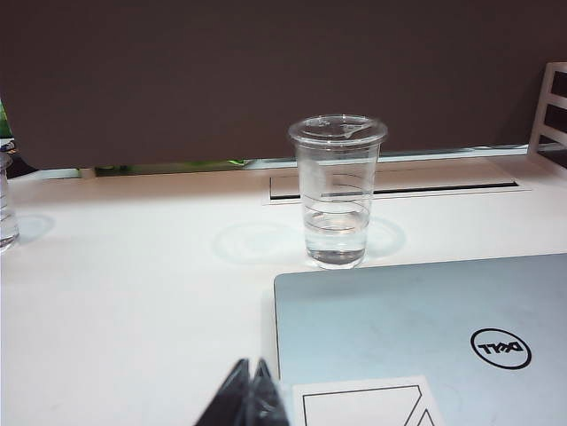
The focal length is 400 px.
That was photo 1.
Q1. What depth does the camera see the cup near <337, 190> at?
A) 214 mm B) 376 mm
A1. B

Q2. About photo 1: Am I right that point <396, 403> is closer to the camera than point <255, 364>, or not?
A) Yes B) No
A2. A

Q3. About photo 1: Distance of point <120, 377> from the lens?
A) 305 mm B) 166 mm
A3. A

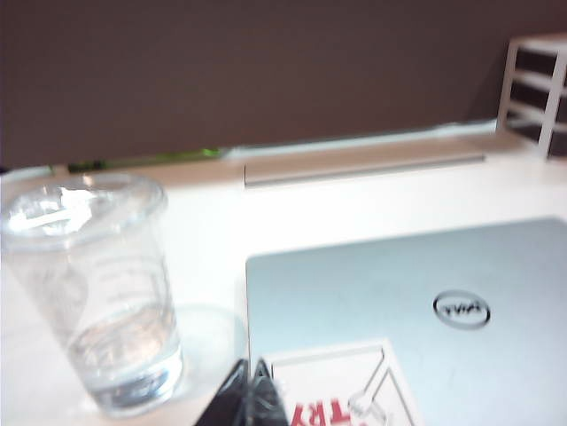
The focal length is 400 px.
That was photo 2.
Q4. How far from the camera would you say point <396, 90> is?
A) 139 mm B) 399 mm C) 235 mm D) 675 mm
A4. D

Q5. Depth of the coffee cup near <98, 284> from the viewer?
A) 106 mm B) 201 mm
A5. B

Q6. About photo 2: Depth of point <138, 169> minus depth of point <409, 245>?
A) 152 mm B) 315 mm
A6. B

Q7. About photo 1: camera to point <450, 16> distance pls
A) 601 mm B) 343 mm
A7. A

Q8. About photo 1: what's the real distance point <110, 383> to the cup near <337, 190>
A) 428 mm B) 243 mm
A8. B

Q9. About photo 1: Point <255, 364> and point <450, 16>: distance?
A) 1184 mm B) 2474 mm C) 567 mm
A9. C

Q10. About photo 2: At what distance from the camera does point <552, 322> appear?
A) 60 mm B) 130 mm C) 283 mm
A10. C

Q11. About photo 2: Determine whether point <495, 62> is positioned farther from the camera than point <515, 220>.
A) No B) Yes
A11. B

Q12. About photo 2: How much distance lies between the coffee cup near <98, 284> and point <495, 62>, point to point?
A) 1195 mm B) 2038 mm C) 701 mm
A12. C

